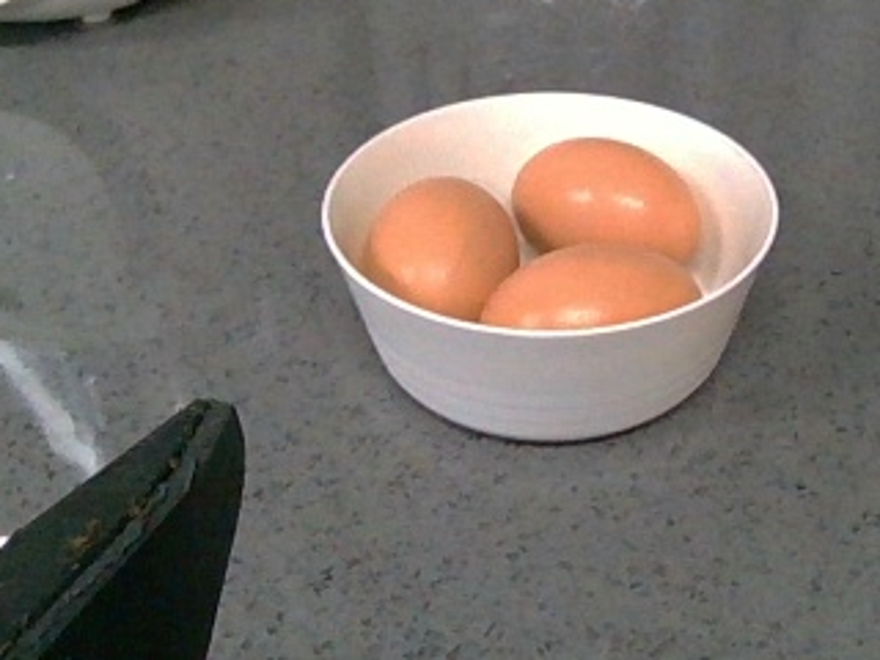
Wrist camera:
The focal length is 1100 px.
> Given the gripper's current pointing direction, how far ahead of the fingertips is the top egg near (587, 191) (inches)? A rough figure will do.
7
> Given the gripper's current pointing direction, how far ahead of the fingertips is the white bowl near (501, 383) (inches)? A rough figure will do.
5
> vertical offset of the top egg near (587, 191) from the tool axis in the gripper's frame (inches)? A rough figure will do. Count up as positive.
-3
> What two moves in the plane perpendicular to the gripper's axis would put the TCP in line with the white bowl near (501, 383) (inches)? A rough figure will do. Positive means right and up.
(-1, -4)
